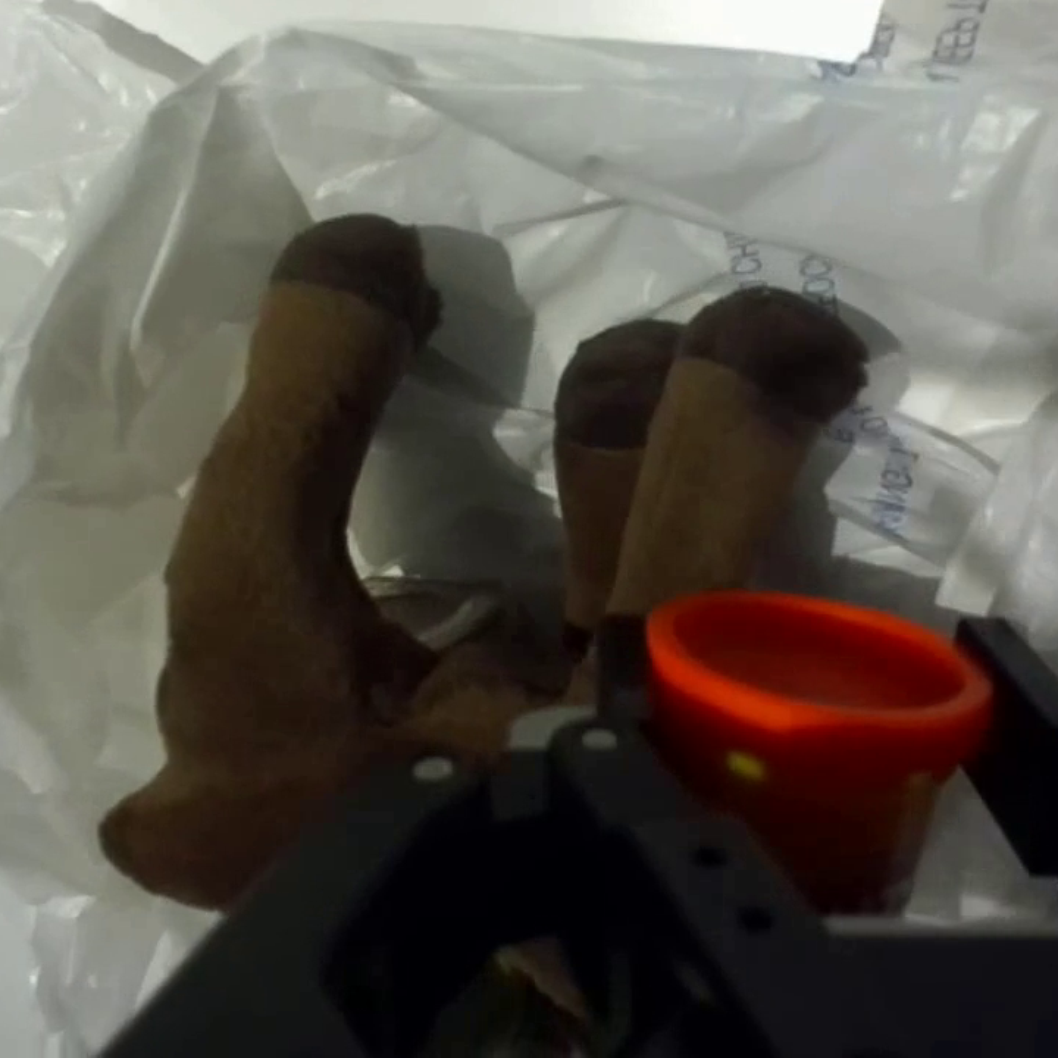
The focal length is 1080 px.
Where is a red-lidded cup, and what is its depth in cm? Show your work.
Pixel: (811, 735)
Opposite edges: (646, 647), (935, 802)
Size in the image = √((935 - 646)² + (802 - 647)²) = 328 px
True size ≈ 4.3 cm
Distance = focal length · true size / size in the image = 1080 · 4.3 / 328 = 14.2 cm
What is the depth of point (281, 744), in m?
0.174
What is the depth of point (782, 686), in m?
0.172
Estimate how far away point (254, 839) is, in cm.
17.3
